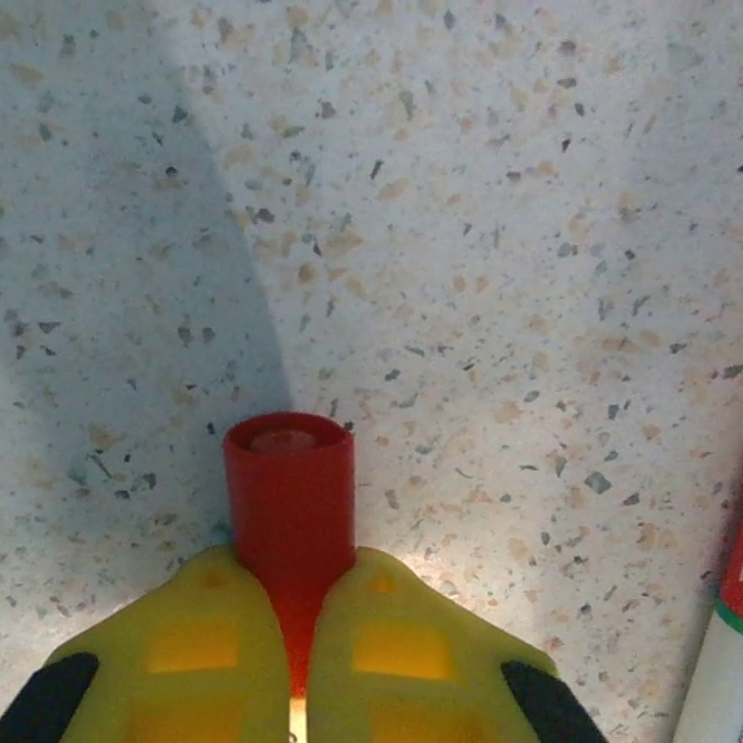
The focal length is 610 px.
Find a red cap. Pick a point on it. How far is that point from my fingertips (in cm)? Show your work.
Where the fingertips would meet: at (297, 592), depth: about 9.3 cm
Red cap: at (291, 460), depth: about 7.7 cm
Ahead = object depth - fingertip depth = 7.7 - 9.3 = -1.6 cm
Right of the fingertips: about -0.1 cm
Down from the fingertips: about -2.3 cm
Distance = sqrt(ahead^2 + right^2 + down^2) = sqrt((-1.6)^2 + (-0.1)^2 + (-2.3)^2) = 2.8 cm
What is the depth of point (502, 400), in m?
0.094
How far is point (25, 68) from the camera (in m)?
0.073
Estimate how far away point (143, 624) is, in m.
0.069
